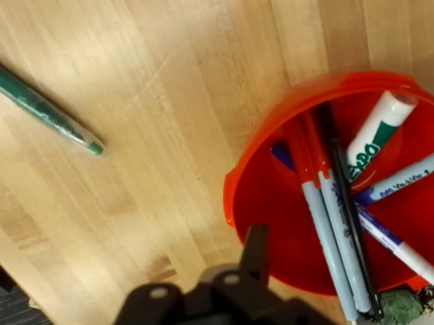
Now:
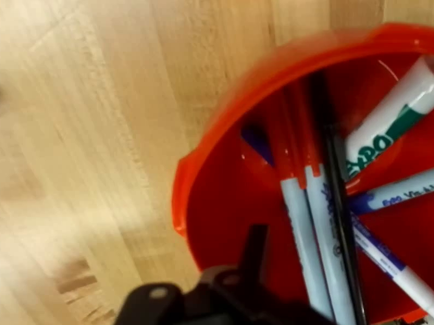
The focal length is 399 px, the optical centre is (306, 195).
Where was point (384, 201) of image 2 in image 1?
[381, 193]
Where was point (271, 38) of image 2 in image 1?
[287, 80]
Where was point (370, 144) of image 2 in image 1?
[363, 151]
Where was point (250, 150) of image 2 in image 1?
[279, 163]
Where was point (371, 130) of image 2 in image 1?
[362, 141]
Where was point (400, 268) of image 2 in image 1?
[398, 243]
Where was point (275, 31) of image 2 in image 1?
[289, 75]
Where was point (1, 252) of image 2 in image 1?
[110, 254]
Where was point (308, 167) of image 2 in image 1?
[320, 172]
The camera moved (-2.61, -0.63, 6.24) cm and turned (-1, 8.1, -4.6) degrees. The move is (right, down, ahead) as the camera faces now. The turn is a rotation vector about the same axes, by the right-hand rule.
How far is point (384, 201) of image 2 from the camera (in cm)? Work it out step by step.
In image 1: (381, 193)
Lens distortion: small
Corrected for the turn = (381, 193) rotated by (1, -8.1, 4.6) degrees = (324, 190)
Shift in x = 324 - 384 = -60 px
Pixels from centre = 324 - 306 = 18 px
Depth = (focal length * move right - pixels from centre * move ahead) / shift = (399 * (-2.61) - 18 * 6.24) / (-60) = (-1041.39 - 112.32) / (-60) = -1153.71 / (-60) = 19.2 cm
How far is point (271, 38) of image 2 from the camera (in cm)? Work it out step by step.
In image 1: (287, 80)
Lens distortion: small
Corrected for the turn = (287, 80) rotated by (1, -8.1, 4.6) degrees = (239, 67)
Shift in x = 239 - 271 = -32 px
Pixels from centre = 239 - 306 = -67 px
Depth = (focal length * move right - pixels from centre * move ahead) / shift = (399 * (-2.61) - (-67) * 6.24) / (-32) = (-1041.39 - (-418.08)) / (-32) = -623.31 / (-32) = 19.5 cm
